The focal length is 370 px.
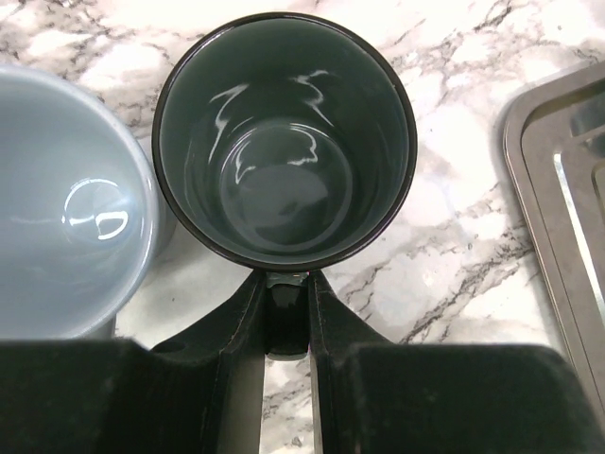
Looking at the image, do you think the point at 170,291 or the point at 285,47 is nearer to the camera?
the point at 285,47

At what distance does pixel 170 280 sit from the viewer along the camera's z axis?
0.209m

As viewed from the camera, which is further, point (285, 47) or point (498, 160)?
point (498, 160)

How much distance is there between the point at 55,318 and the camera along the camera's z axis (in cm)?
12.1

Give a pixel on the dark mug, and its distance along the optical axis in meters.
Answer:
(284,142), 0.170 meters

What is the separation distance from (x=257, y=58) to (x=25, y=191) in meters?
0.104

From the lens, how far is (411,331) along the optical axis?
23.6 cm

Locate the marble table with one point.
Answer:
(454, 264)

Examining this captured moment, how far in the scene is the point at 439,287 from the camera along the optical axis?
0.238 meters

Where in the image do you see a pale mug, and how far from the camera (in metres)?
(65, 208), 0.181 metres

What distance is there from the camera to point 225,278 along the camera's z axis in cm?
21.4

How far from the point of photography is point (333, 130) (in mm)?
168

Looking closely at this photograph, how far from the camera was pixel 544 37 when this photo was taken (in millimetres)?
242

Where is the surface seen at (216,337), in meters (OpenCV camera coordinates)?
(-0.020, 0.023, 0.081)

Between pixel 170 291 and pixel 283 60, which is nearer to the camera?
pixel 283 60

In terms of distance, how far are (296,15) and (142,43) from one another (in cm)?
11.5

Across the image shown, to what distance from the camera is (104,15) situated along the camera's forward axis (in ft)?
0.644

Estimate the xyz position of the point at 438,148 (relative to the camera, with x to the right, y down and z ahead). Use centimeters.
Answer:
(8.4, -5.2, 23.3)

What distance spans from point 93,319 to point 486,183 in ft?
0.757

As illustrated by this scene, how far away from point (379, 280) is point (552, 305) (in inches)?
4.91
